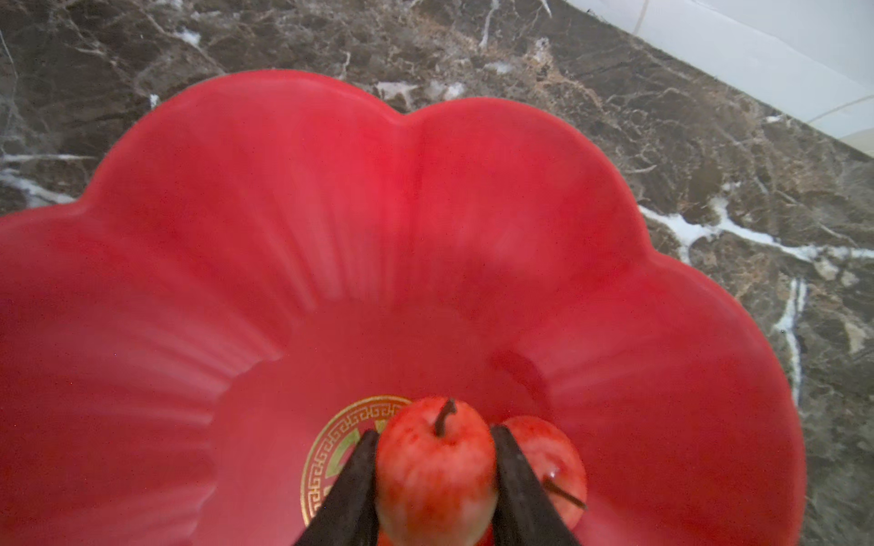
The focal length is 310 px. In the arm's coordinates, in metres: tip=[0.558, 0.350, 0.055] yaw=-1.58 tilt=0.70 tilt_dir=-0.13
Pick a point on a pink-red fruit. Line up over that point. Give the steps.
Pink-red fruit: at (434, 473)
Spot straight below the gripper: (437, 446)
Error right in the picture ≈ -0.003 m
Error up in the picture ≈ 0.001 m
Picture right, in the arm's axes = (cos(yaw), sin(yaw)) = (cos(-1.58), sin(-1.58)) = (-0.009, -1.000)
Picture up, in the arm's axes = (-sin(yaw), cos(yaw)) = (1.000, -0.009)
Move = error right × picture right + error up × picture up = -0.003 × (-0.009, -1.000) + 0.001 × (1.000, -0.009) = (0.001, 0.003) m
Goal = tip + move = (0.558, 0.350) + (0.001, 0.003) = (0.559, 0.353) m
Length of the move = √(0.001² + 0.003²) = 0.003 m
Lined up before the move (within 0.02 m)? 0.003 < 0.02, so yes
